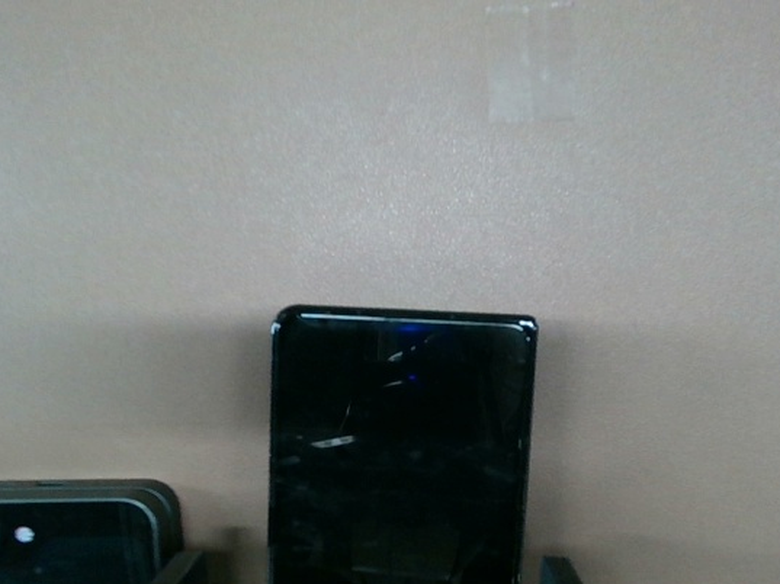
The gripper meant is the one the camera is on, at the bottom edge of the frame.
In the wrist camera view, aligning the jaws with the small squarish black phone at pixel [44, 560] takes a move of 91 millimeters to the left and 6 millimeters up.
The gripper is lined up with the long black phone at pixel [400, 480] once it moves 7 millimeters to the right and 30 millimeters up.
